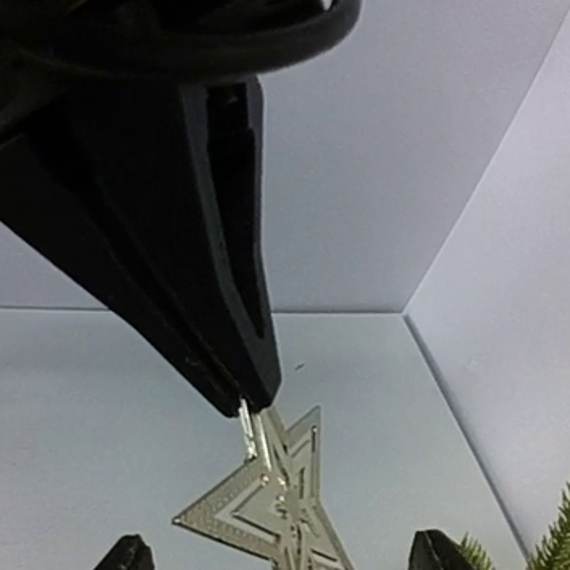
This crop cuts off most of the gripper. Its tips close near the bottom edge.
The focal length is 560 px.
Operator: my fingertips and the star at column 267, row 512: how far apart? Roughly is fine.
Robot: Approx. 3 centimetres
